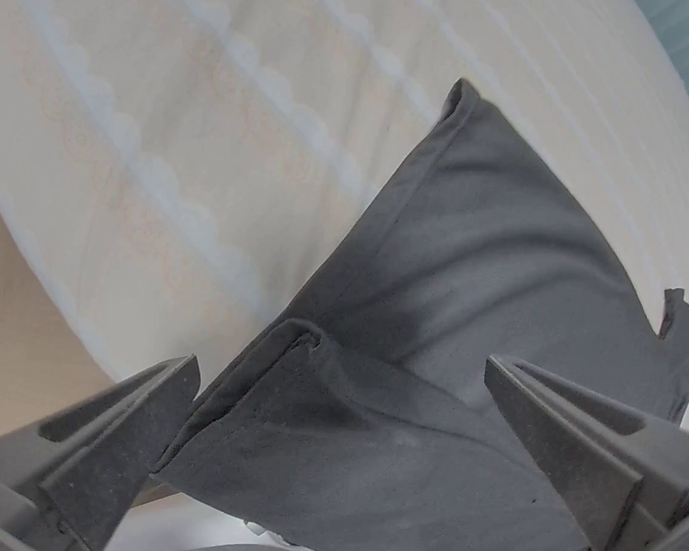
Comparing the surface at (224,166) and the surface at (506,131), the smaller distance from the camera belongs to the surface at (224,166).
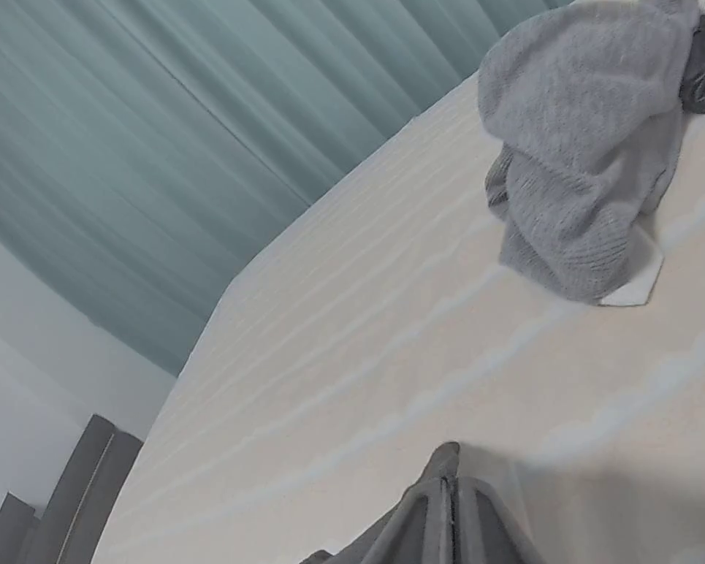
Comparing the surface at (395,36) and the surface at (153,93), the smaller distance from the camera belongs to the surface at (395,36).
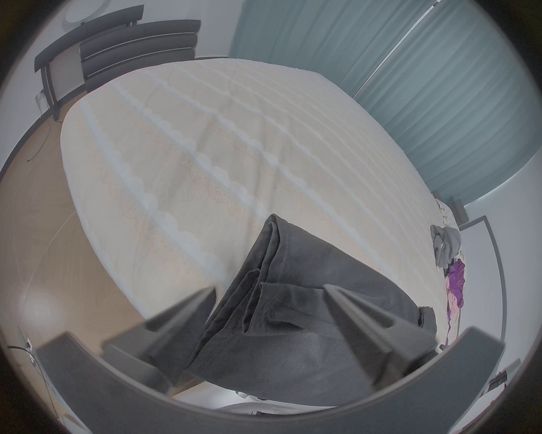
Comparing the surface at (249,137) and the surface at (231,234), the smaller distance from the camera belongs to the surface at (231,234).
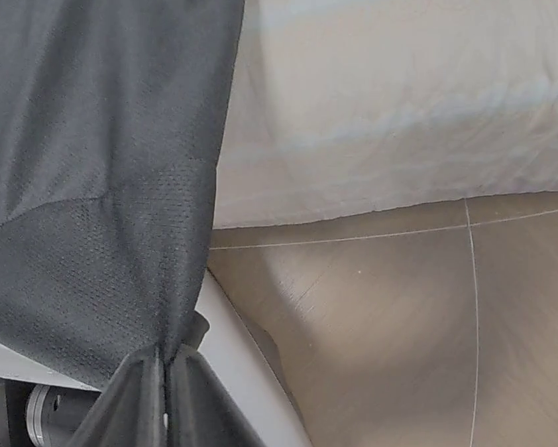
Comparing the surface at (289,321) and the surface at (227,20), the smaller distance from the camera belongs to the surface at (227,20).
